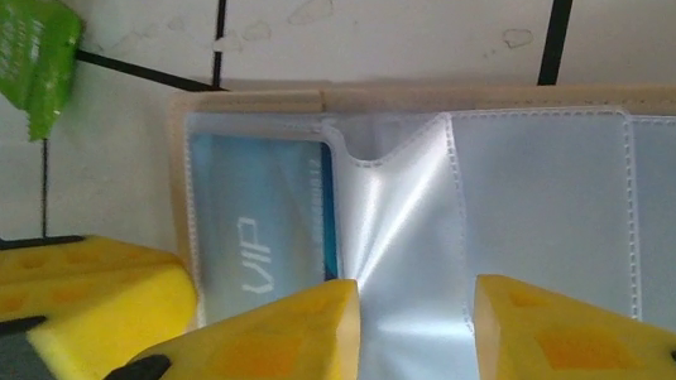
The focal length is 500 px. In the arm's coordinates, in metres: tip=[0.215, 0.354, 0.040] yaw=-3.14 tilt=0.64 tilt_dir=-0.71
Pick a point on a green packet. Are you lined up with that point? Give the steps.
Green packet: pixel (41, 29)
Where the gripper would land if lowered straight down: (461, 268)
Offset right in the image ≈ -0.153 m
Offset up in the image ≈ 0.063 m
Image right, in the arm's axes = (cos(yaw), sin(yaw)) = (cos(-3.14), sin(-3.14)) = (-1.000, -0.002)
Image up, in the arm's axes = (-sin(yaw), cos(yaw)) = (0.002, -1.000)
Move = offset right × image right + offset up × image up = -0.153 × (-1.000, -0.002) + 0.063 × (0.002, -1.000) = (0.153, -0.063) m
Goal = tip + move = (0.215, 0.354) + (0.153, -0.063) = (0.368, 0.291) m
Length of the move = √(0.153² + (-0.063)²) = 0.165 m
Lined up (within 0.02 m)? 0.165 ≥ 0.02, so no
